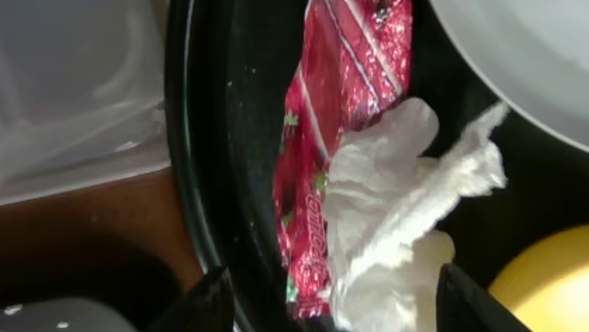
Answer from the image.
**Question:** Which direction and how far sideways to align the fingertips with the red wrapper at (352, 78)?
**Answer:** right: 0.5 cm

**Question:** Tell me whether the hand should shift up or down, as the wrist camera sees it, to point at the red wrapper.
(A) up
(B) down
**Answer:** (A) up

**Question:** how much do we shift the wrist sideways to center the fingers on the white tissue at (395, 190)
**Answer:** right: 2.0 cm

